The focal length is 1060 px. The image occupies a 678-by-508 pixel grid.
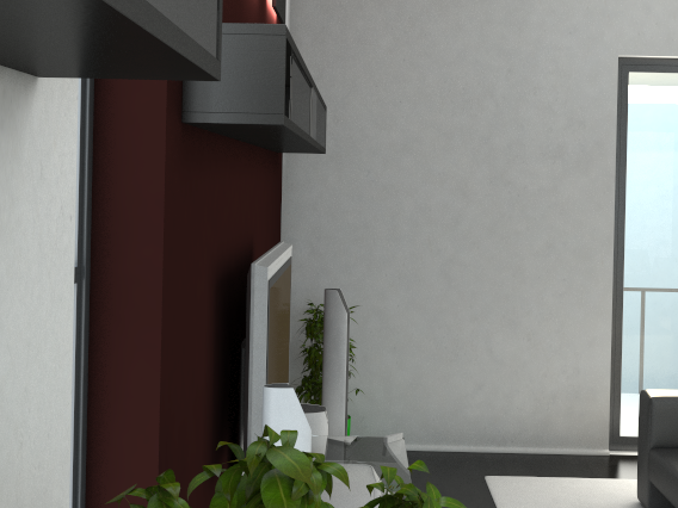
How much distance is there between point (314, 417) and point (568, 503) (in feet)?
5.05

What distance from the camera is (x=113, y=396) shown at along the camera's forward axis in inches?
117

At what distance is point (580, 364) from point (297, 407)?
13.9 ft

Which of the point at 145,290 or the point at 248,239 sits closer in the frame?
the point at 145,290

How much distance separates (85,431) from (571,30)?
5074mm

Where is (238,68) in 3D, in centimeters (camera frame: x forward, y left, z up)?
(313, 30, 55)

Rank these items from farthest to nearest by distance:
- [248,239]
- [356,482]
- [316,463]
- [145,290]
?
[248,239] → [356,482] → [145,290] → [316,463]

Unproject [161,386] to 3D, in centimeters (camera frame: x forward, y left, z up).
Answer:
(298, 49, -37)

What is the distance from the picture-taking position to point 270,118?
3.14m

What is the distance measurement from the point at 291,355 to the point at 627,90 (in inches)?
115

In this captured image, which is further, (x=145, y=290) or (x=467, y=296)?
(x=467, y=296)

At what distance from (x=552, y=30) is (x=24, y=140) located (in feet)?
19.1

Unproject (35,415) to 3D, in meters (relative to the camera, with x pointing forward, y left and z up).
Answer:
(1.82, 0.51, -0.27)

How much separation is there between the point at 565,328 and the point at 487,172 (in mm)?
1180

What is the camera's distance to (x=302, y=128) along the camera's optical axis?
4291mm

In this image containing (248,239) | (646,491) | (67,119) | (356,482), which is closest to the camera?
(67,119)

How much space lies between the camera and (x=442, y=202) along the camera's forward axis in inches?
281

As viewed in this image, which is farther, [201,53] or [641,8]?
[641,8]

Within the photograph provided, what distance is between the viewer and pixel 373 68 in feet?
23.2

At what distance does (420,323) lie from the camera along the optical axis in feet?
23.6

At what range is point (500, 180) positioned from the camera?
7.12 metres

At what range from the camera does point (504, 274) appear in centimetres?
716

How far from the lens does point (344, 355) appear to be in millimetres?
6295
